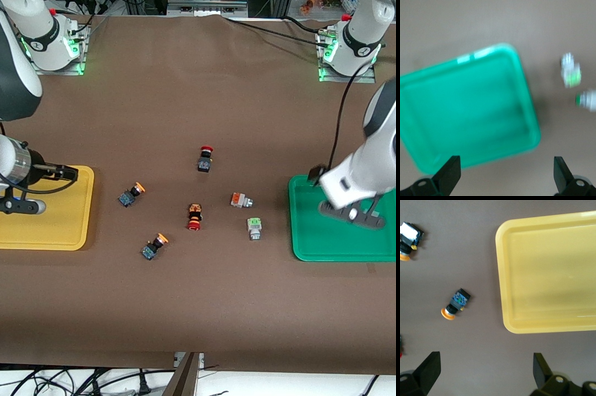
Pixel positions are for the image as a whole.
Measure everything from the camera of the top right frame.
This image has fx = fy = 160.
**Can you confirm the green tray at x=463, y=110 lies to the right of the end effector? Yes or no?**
No.

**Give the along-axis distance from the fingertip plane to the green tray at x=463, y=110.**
Around 23.4cm forward.

